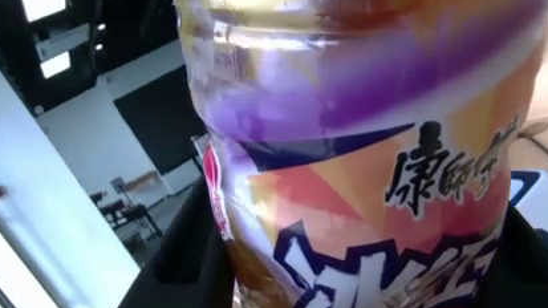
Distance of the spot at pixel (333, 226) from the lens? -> 6.8 cm
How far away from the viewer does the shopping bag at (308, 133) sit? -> not in the image
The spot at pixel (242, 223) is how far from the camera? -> 7.7 cm
